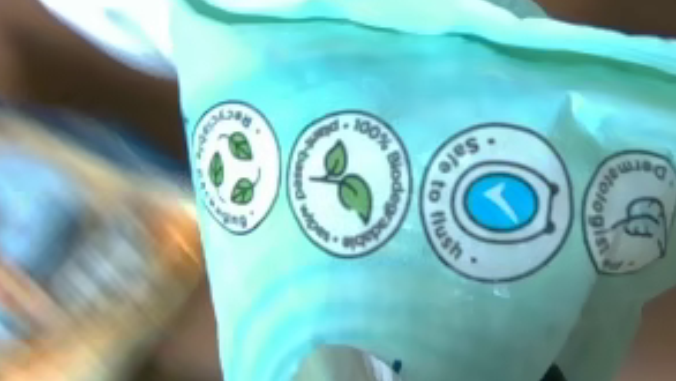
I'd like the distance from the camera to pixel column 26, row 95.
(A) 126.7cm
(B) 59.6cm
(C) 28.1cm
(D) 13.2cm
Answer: C
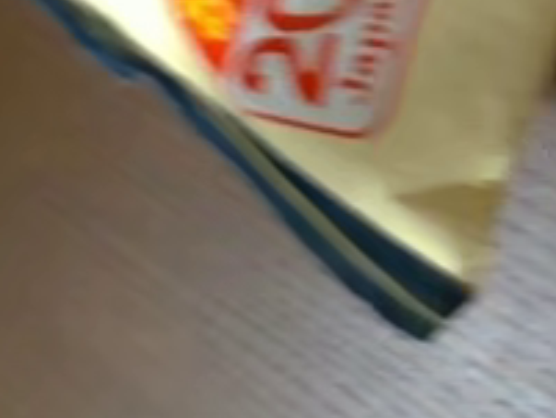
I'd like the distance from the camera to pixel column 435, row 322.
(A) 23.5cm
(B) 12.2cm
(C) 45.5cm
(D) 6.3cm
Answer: B
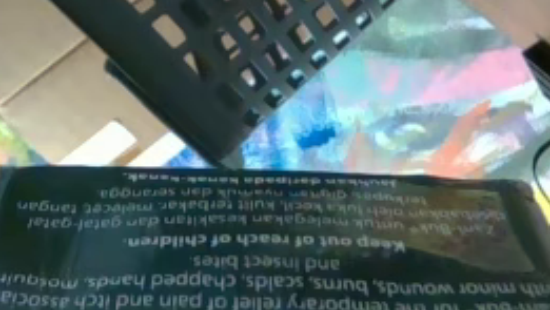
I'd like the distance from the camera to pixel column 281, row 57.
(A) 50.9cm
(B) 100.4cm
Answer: A
